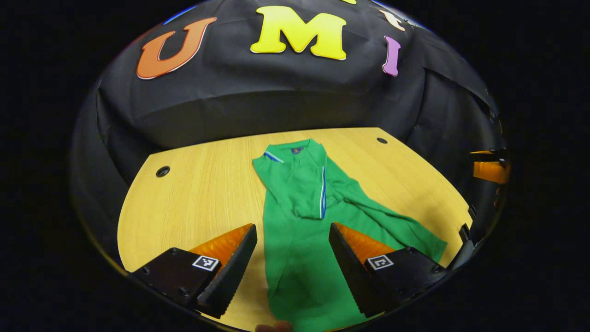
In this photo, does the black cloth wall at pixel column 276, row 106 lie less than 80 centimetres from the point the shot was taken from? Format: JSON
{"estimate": true}
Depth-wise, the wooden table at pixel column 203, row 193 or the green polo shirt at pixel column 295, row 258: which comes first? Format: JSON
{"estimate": "green polo shirt"}
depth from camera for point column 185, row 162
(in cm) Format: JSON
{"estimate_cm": 35.5}
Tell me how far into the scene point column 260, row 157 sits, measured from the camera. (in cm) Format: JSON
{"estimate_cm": 38.6}
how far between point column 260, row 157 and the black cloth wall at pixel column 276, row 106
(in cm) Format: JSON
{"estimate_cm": 21.0}
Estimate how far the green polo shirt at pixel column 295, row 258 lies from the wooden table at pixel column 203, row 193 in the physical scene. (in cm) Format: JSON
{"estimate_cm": 23.7}
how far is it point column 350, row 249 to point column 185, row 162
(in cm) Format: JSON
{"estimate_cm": 46.3}
